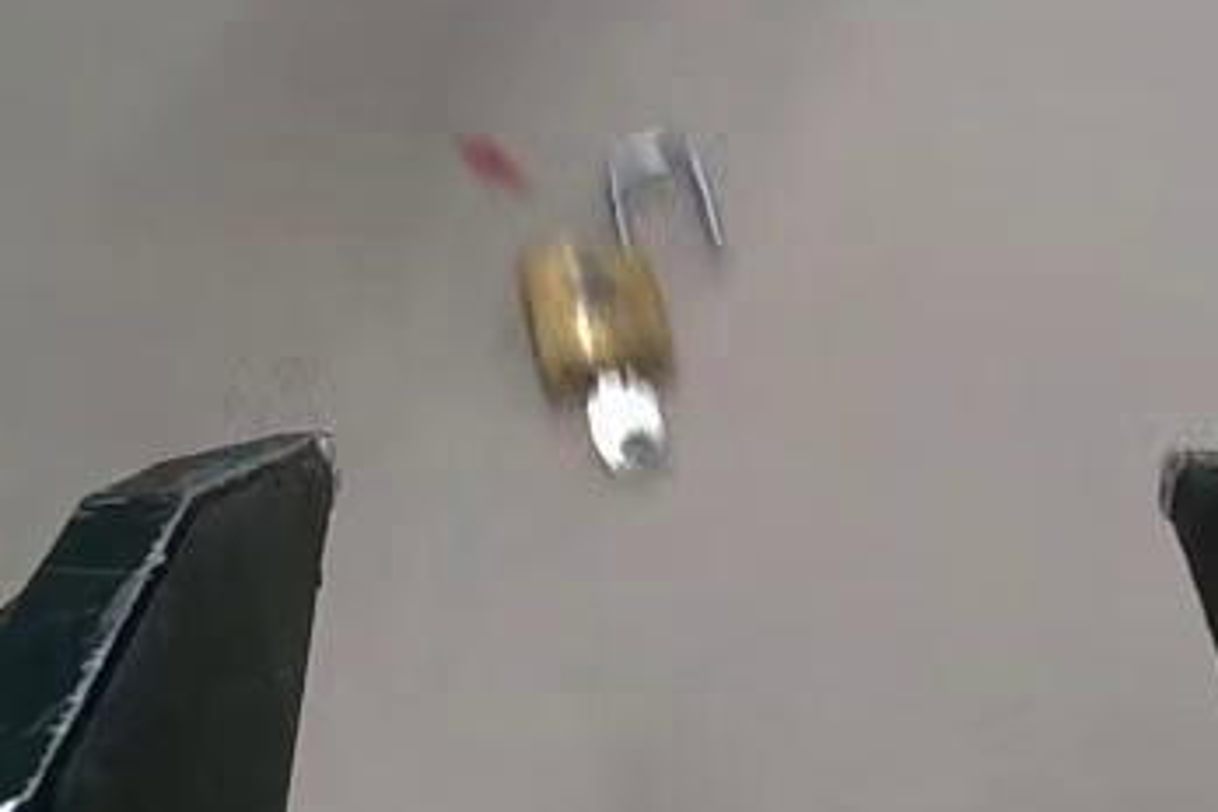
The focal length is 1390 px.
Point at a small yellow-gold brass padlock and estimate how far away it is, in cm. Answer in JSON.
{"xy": [596, 323], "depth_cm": 24.5}
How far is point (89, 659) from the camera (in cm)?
6.4
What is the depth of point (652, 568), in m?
0.227
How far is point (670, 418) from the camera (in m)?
0.241
